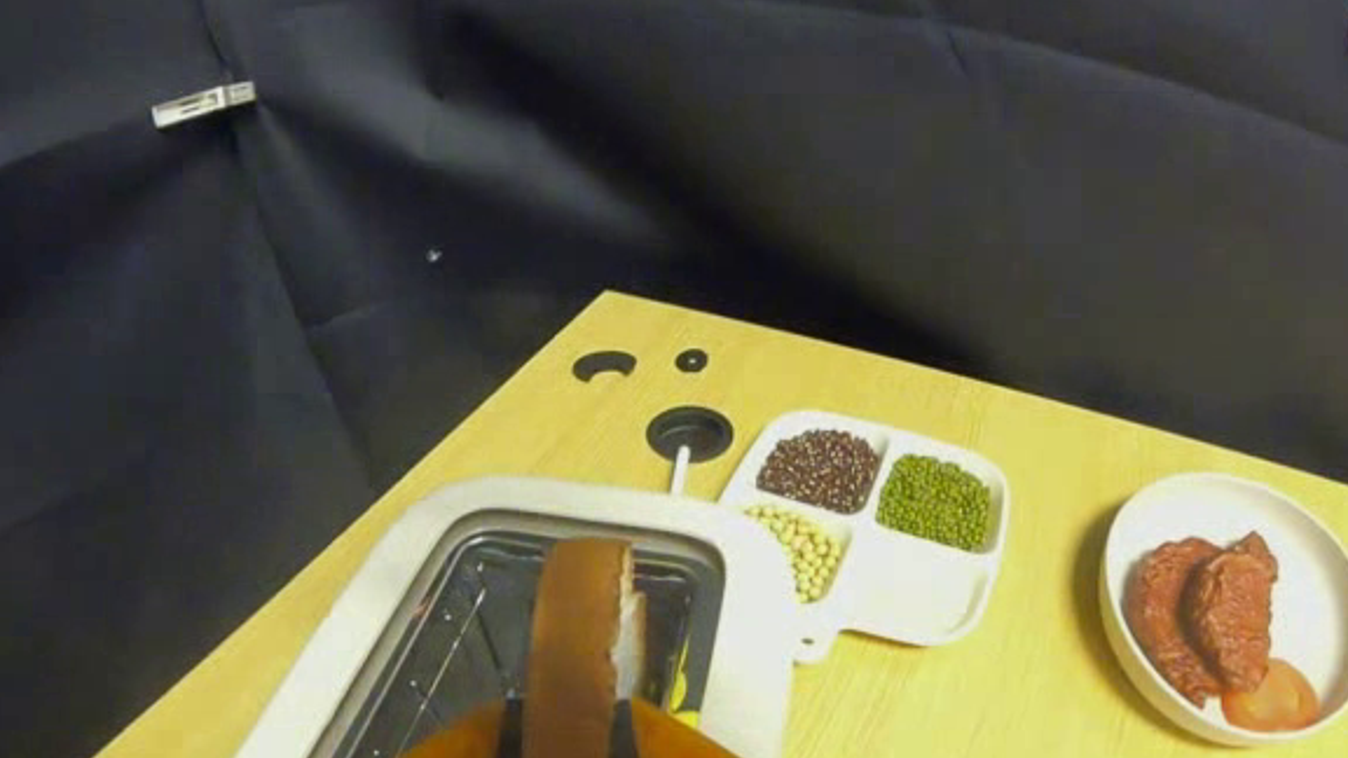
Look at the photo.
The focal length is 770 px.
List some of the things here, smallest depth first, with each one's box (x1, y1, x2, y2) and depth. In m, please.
- brown meat patty: [1123, 538, 1222, 707]; 0.313 m
- white divided plate: [721, 409, 1011, 662]; 0.359 m

